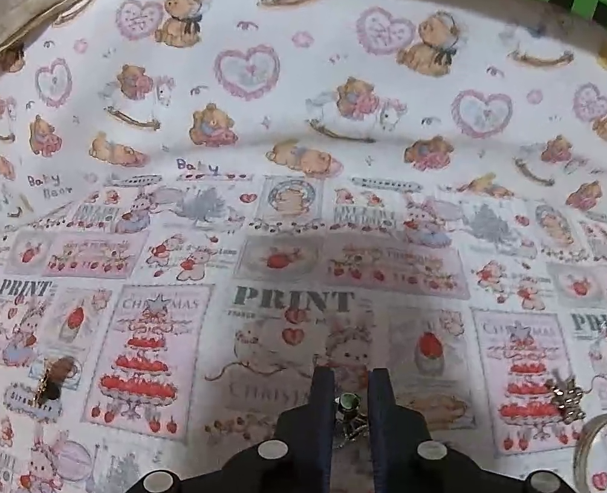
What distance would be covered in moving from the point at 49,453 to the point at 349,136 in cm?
22.4

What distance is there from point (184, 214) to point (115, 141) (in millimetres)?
77

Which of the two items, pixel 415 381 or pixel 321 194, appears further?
pixel 321 194

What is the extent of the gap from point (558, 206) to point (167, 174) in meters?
0.275

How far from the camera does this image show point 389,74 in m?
0.177

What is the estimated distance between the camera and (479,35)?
0.153 metres

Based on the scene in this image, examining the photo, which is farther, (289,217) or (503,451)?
(289,217)

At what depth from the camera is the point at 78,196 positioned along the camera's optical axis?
0.232m

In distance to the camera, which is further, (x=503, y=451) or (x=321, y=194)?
(x=321, y=194)

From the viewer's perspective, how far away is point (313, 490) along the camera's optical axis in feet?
0.216

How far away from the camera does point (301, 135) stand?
0.210 m

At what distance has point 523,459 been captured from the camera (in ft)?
0.362

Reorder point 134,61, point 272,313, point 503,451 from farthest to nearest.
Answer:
point 134,61 → point 272,313 → point 503,451

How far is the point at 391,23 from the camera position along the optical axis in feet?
0.513

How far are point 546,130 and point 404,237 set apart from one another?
0.373 ft

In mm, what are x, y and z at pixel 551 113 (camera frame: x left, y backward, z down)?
(-142, -173, -83)

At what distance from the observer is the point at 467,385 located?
0.135 metres

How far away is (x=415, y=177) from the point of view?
227 millimetres

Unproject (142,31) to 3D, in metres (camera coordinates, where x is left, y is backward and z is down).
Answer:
(0.091, -0.166, -0.119)

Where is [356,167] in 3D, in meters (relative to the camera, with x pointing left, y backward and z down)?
(-0.032, -0.229, -0.050)

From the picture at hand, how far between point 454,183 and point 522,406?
0.147 meters

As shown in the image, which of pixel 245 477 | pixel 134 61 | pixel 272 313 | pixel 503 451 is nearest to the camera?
pixel 245 477

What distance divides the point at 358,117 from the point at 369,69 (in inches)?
1.14
